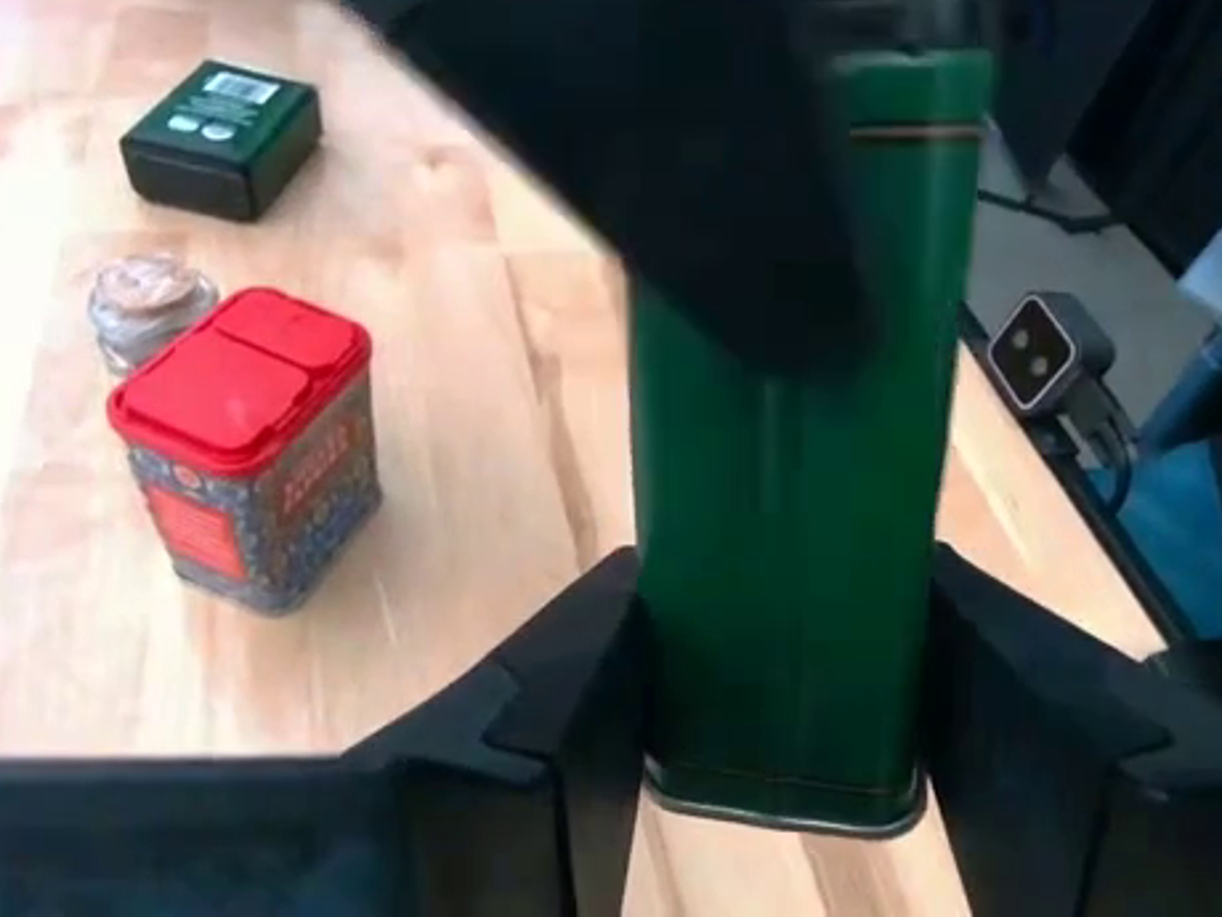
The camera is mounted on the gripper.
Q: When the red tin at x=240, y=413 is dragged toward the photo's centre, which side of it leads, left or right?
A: right
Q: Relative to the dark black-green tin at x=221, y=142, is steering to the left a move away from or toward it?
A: toward
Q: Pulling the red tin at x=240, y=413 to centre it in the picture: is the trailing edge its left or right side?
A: left
